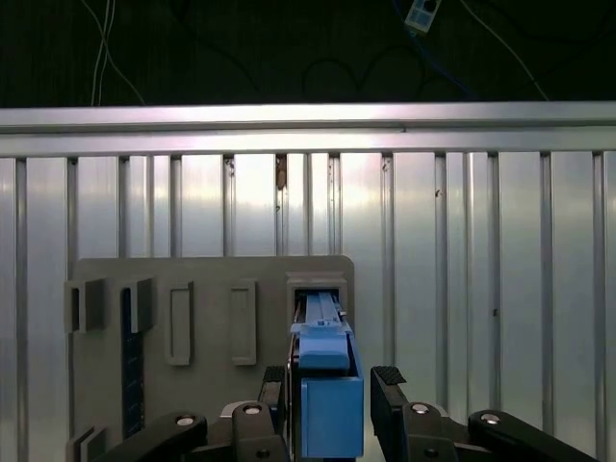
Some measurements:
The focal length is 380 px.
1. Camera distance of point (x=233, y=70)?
In this image, the depth of point (x=233, y=70) is roughly 44.1 inches.
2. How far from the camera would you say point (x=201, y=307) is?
From the viewpoint of this photo, point (x=201, y=307) is 10.9 inches away.
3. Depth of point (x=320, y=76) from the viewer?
Point (x=320, y=76) is at a depth of 43.9 inches.
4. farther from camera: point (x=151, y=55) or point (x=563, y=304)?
Of point (x=151, y=55) and point (x=563, y=304), the one farther from the camera is point (x=151, y=55).
